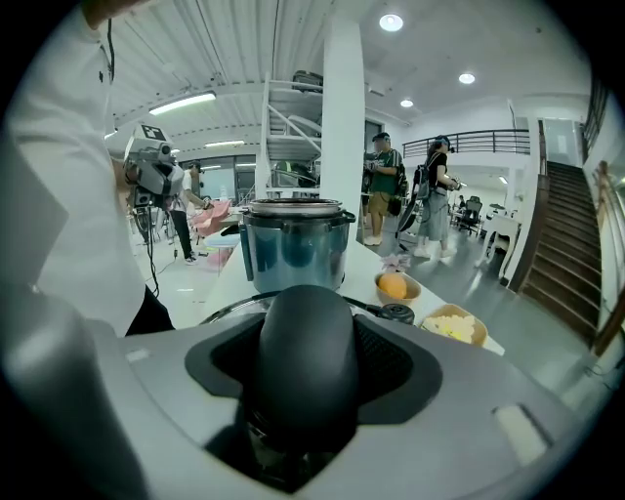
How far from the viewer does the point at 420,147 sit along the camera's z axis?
511.2cm

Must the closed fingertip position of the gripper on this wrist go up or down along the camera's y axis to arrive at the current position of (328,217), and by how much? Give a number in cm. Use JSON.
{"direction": "up", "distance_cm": 10.3}

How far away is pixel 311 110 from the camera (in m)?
1.197

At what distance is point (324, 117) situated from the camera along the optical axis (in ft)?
2.965

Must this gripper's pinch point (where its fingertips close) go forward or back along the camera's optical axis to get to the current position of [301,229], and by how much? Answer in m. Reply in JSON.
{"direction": "forward", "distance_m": 0.112}

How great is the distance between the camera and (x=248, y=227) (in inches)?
10.86

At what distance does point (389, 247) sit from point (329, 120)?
1.833 metres

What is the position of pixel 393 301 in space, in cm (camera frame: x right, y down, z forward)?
(17.5, 12.3, 28.9)

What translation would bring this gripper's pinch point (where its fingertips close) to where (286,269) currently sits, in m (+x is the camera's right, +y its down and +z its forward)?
(-0.042, -0.008, 0.164)

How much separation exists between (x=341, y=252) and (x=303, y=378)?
252 millimetres

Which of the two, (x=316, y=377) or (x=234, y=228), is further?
(x=234, y=228)

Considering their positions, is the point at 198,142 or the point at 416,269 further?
the point at 198,142

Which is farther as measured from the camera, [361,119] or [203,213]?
[203,213]

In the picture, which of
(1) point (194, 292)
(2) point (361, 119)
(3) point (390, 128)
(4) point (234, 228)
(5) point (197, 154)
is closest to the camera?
(2) point (361, 119)

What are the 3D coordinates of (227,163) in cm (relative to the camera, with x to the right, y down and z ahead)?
(-337.7, -320.6, 488.6)

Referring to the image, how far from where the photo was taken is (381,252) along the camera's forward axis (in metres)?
1.894

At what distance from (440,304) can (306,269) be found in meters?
0.367

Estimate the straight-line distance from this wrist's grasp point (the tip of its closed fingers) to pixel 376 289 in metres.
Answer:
0.281

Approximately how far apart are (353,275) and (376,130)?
25.239ft

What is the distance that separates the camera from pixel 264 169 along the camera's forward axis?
1.029m

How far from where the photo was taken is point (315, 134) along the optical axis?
1148 mm

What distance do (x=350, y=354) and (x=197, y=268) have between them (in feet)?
8.120

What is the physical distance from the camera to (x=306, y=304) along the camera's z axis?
0.099m

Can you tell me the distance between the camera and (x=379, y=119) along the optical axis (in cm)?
511.7

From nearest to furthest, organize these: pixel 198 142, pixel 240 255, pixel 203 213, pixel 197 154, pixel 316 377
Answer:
pixel 316 377 < pixel 240 255 < pixel 203 213 < pixel 198 142 < pixel 197 154

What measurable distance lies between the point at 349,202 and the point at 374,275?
2.346 feet

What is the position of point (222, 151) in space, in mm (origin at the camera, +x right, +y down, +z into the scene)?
(-3465, -3561, 4551)
